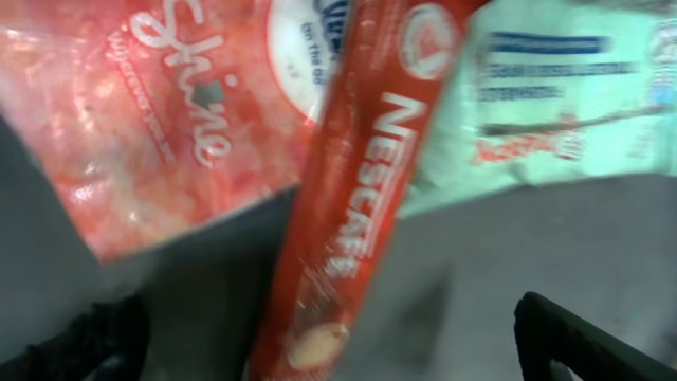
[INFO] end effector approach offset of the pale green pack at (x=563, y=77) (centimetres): 3.2
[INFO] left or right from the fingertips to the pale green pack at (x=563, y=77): right
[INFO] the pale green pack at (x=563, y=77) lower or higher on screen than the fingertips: higher
